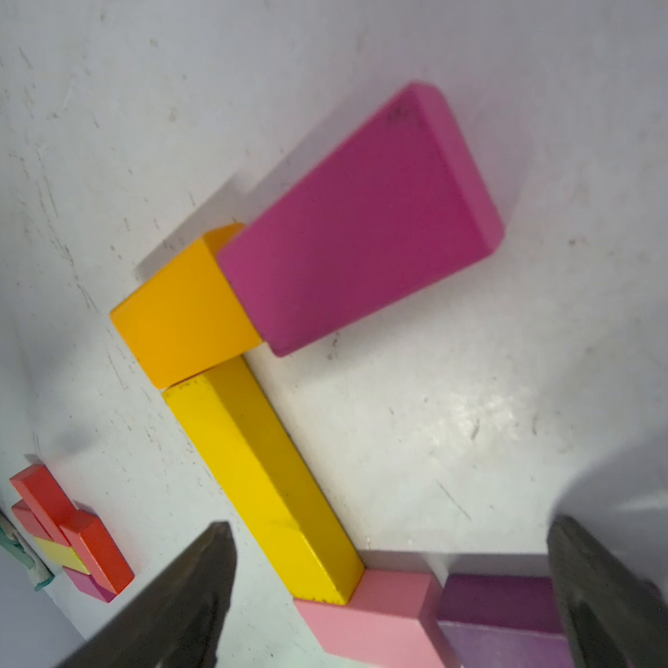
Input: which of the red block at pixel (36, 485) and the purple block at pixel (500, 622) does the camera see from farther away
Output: red block
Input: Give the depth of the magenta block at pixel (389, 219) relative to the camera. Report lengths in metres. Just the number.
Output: 0.067
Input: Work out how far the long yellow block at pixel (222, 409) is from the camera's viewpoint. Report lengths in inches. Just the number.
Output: 4.6
